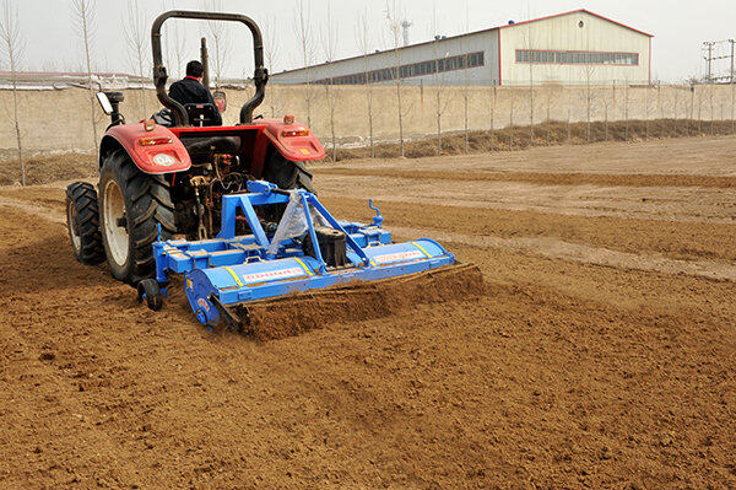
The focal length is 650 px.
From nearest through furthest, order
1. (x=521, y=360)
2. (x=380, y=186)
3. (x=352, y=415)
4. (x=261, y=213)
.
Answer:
(x=352, y=415) < (x=521, y=360) < (x=261, y=213) < (x=380, y=186)

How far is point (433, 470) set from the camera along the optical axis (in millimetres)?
2492

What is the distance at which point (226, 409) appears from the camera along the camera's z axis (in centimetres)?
303

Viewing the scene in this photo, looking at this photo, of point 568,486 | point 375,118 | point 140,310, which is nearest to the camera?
point 568,486

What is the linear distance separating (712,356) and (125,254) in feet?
14.7

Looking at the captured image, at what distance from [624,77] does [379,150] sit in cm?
2591

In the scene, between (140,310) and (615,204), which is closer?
(140,310)

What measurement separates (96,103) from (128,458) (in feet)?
64.8

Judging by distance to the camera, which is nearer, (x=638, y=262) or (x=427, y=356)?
(x=427, y=356)

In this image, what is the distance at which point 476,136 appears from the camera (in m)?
29.7

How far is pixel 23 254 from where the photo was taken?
687 centimetres

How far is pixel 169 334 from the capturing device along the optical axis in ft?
13.5

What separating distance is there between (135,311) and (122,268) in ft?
2.86

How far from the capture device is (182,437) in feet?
9.06

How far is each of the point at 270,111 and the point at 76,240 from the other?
59.8 ft

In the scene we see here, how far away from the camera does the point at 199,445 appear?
2695 millimetres

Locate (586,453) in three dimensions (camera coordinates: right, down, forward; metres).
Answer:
(0.87, 0.83, 2.58)

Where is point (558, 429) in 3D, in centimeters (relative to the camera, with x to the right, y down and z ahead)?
(82, 79, 278)

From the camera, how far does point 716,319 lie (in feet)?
14.1

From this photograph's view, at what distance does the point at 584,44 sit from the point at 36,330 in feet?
143

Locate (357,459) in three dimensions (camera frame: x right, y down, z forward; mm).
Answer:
(-41, 853, 2572)

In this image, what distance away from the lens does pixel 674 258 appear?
6.21 m

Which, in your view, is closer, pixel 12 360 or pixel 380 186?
pixel 12 360
